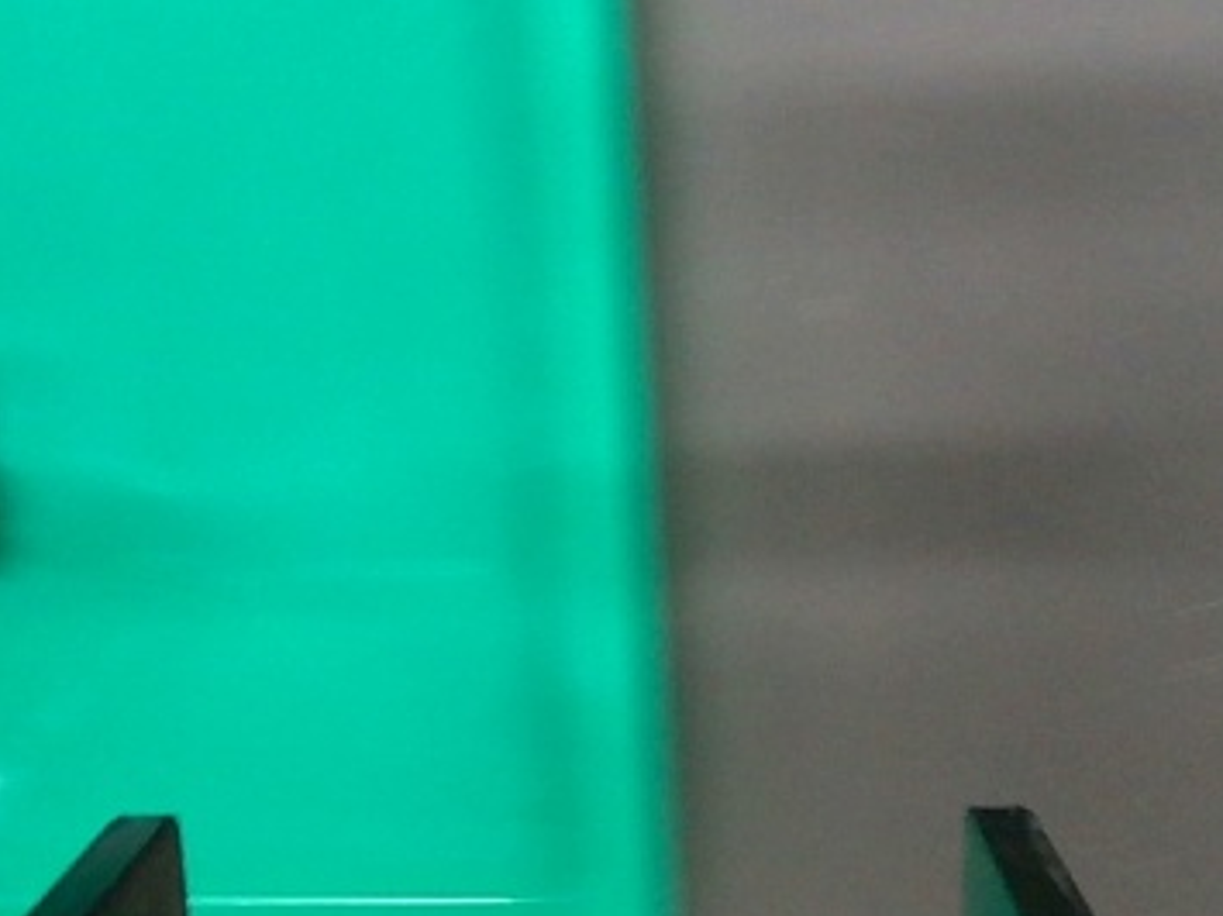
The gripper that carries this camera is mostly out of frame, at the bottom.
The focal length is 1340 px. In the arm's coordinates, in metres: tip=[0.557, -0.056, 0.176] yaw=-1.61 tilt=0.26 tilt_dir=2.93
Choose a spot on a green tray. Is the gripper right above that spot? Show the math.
Green tray: at (198, 108)
Going straight down, the gripper lands at: (656, 396)
Error right in the picture ≈ -0.106 m
Error up in the picture ≈ 0.073 m
Picture right, in the arm's axes = (cos(yaw), sin(yaw)) = (cos(-1.61), sin(-1.61)) = (-0.039, -0.999)
Picture up, in the arm's axes = (-sin(yaw), cos(yaw)) = (0.999, -0.039)
Move = error right × picture right + error up × picture up = -0.106 × (-0.039, -0.999) + 0.073 × (0.999, -0.039) = (0.077, 0.103) m
Target = tip + move = (0.557, -0.056) + (0.077, 0.103) = (0.634, 0.047) m
Distance to move = √(0.077² + 0.103²) = 0.129 m
Lined up (within 0.02 m)? 0.129 ≥ 0.02, so no
